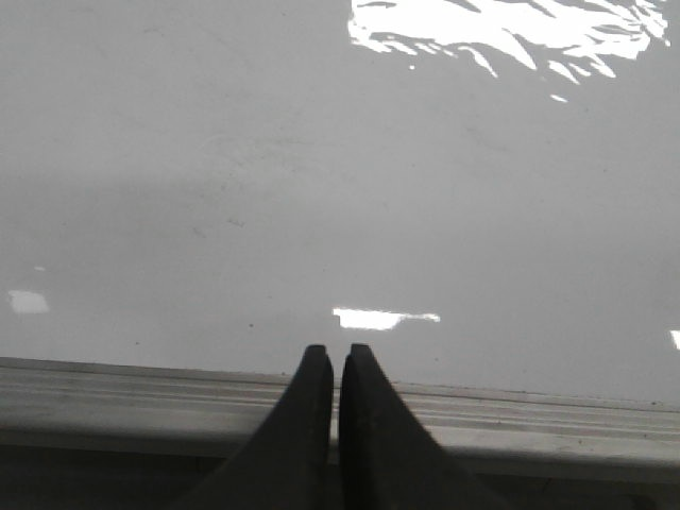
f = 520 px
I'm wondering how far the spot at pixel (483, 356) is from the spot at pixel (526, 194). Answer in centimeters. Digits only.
5.5

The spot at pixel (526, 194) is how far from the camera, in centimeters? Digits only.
17.6

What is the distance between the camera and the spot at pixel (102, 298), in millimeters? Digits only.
166

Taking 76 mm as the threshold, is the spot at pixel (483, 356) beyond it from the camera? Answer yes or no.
yes

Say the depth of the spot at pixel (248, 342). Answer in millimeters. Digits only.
168

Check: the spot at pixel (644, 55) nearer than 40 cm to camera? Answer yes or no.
yes

